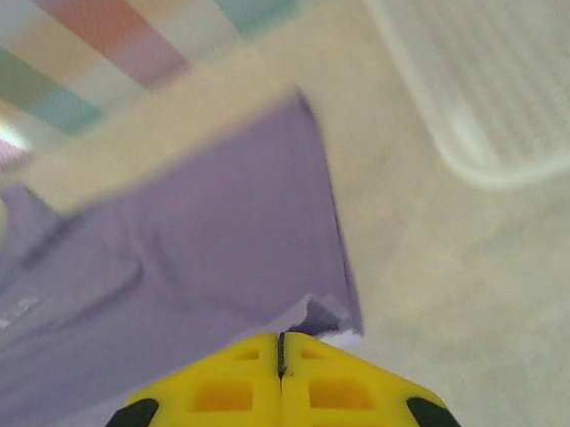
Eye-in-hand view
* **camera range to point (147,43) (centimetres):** 53.2
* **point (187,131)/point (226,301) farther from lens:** point (187,131)
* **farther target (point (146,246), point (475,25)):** point (146,246)
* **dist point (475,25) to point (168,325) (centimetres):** 45.1
